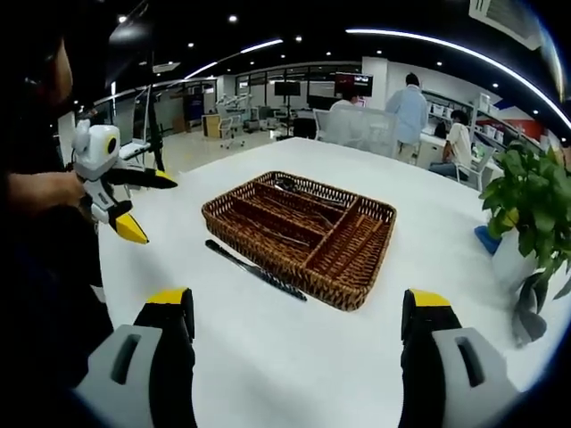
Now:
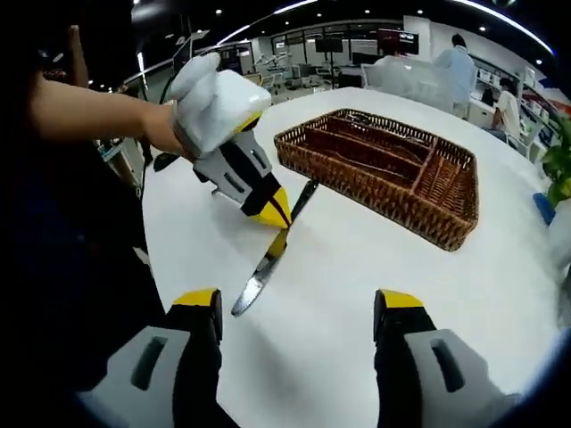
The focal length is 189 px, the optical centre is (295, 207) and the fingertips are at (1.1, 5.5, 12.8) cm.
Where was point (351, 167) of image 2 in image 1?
[254, 242]
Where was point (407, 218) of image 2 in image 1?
[303, 284]
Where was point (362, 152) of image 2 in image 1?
[276, 221]
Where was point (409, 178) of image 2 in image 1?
[312, 247]
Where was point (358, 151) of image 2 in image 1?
[273, 220]
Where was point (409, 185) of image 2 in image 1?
[306, 256]
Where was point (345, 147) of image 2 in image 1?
[263, 216]
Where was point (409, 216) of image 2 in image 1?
[304, 283]
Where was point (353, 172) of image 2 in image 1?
[257, 246]
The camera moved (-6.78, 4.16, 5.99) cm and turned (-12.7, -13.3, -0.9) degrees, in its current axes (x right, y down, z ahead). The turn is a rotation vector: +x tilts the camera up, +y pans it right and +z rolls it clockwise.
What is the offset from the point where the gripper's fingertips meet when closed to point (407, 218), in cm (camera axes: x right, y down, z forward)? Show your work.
Match in image 1: (303, 284)
Lens distortion: too large to triangulate
Depth by eye ≈ 20.5 cm
Right of the camera ≈ 13.9 cm
Down from the camera ≈ 1.3 cm
Offset = (right, down, depth) − fingertips = (13.9, 1.3, 20.5) − (1.1, 5.5, 12.8) = (12.8, -4.2, 7.7) cm
Would closing now pinch that exact spot? no
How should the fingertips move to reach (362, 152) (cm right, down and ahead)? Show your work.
Match in image 1: (276, 221)
Lens distortion: too large to triangulate
Depth by eye ≈ 29.6 cm
Right of the camera ≈ 11.3 cm
Down from the camera ≈ -9.4 cm
Offset = (right, down, depth) − fingertips = (11.3, -9.4, 29.6) − (1.1, 5.5, 12.8) = (10.2, -14.9, 16.8) cm
Would closing now pinch that exact spot? no
